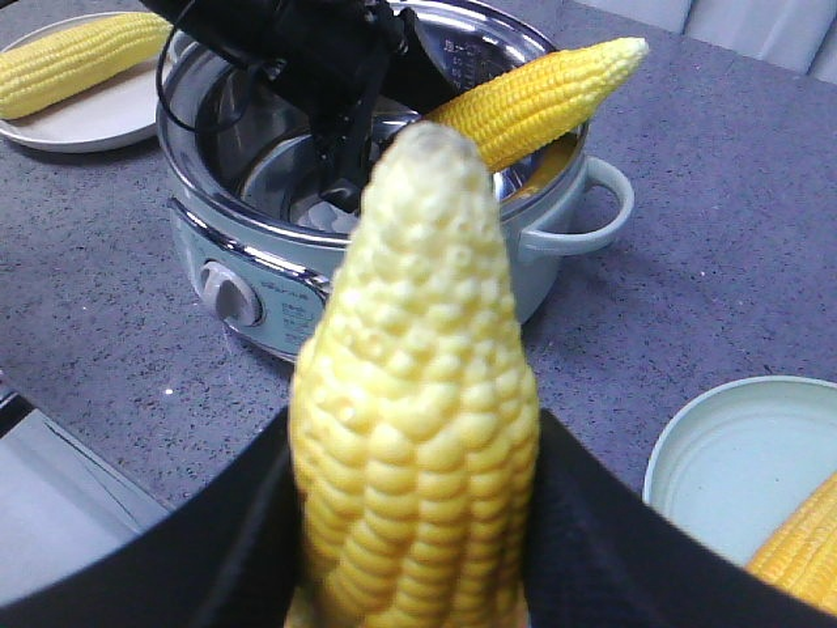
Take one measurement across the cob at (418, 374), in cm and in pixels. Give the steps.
True size ~ 3.6 cm
Edge pixels: (294, 374), (532, 374)
Size in pixels = 532 - 294 = 238 px
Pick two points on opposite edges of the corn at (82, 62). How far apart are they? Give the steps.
True size ~ 4.9 cm
Edge pixels: (69, 29), (91, 85)
Size in pixels = sqrt((91 - 69)**2 + (85 - 29)**2) = 60 px
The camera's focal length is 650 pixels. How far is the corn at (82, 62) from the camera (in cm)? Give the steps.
Distance from the camera = focal length * true size / size in pixels = 650 * 4.9 / 60 = 53.1 cm
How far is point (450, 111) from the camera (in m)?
0.362
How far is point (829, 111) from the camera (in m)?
0.567
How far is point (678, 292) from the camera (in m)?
0.435
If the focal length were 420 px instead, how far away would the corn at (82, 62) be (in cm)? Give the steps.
Distance from the camera = focal length * true size / size in pixels = 420 * 4.9 / 60 = 34.3 cm
